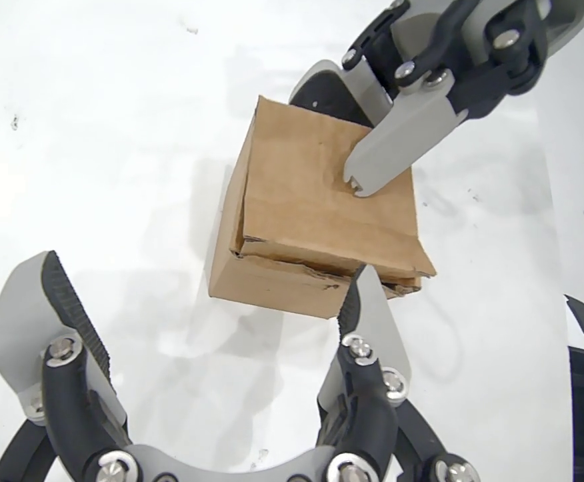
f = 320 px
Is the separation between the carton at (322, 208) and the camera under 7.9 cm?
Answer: No
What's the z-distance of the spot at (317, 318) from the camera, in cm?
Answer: 21.2 cm
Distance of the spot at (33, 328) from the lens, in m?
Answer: 0.065 m
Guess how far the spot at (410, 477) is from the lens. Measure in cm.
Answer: 7.7 cm
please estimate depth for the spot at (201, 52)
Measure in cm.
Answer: 26.2 cm
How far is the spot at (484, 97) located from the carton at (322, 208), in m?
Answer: 0.074 m
